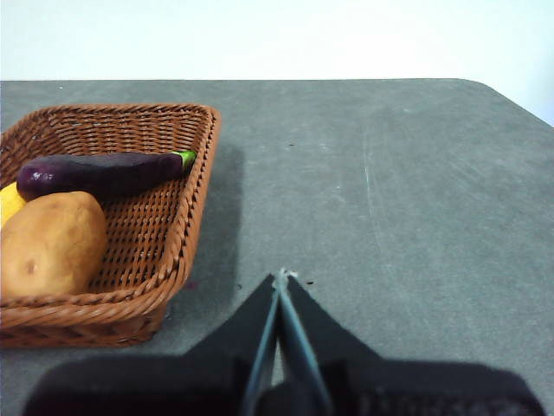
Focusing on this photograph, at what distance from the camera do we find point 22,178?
272 millimetres

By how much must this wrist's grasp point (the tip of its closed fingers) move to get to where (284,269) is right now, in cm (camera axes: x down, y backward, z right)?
(2.3, -17.4, 0.0)

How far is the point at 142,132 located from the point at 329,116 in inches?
10.87

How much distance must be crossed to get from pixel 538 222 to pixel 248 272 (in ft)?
0.895

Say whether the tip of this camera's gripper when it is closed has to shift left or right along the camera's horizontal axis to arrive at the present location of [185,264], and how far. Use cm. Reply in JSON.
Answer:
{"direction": "left", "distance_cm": 5.5}

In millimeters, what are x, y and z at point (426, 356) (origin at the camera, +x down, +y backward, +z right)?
(94, -247, 90)

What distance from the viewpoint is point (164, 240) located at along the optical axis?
313mm

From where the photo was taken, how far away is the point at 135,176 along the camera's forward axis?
0.339m

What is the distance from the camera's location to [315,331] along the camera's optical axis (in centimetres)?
9.0

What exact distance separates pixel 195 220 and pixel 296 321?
174mm

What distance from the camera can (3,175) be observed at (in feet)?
1.068

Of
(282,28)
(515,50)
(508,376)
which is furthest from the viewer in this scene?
(515,50)

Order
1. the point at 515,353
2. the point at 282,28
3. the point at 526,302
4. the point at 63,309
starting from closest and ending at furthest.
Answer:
the point at 63,309 → the point at 515,353 → the point at 526,302 → the point at 282,28

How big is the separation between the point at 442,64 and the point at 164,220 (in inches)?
24.24

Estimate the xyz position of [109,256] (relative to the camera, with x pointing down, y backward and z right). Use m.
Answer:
(0.037, -0.298, -0.133)

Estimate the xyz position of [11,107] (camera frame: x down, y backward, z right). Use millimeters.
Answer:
(-150, -589, -410)

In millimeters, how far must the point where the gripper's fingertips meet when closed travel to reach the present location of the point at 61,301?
135

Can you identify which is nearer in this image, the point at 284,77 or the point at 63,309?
the point at 63,309

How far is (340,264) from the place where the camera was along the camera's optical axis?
0.314 m

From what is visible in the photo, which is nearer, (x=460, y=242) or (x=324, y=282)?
(x=324, y=282)

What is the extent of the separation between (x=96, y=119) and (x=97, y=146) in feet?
0.092

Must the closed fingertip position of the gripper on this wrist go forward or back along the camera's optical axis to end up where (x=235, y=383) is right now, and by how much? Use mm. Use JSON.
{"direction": "back", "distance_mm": 75}

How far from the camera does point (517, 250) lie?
13.03 inches

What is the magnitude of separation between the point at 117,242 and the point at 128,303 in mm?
124

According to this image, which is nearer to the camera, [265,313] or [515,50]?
[265,313]

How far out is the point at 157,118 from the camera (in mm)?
413

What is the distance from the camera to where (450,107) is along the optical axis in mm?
615
